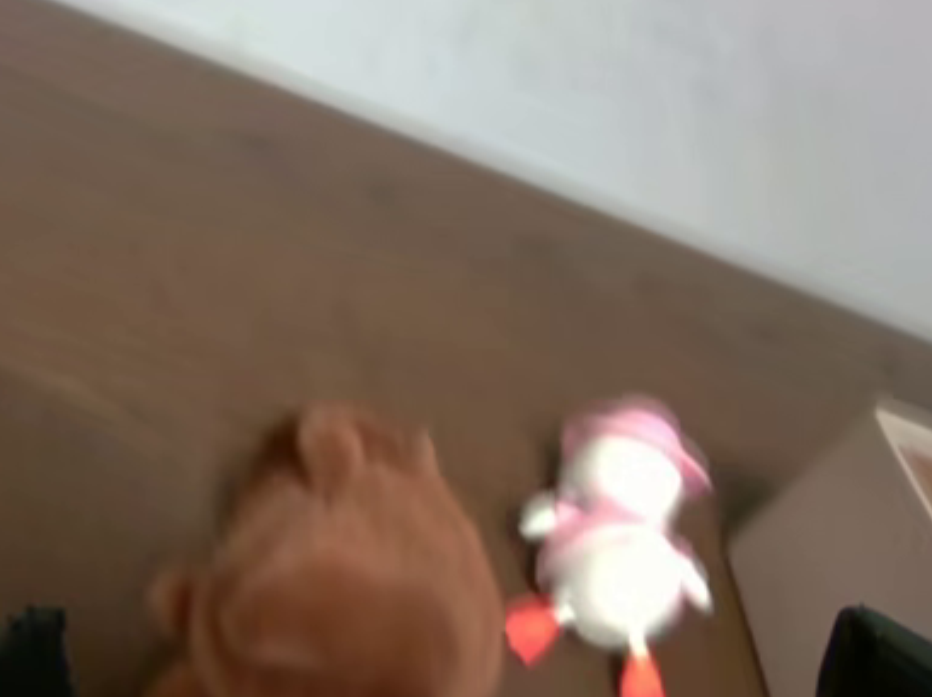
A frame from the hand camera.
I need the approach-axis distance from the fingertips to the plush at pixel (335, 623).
66 mm.
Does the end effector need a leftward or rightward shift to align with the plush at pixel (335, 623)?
Left.
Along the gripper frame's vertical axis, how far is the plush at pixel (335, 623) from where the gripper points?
Down by 59 mm.
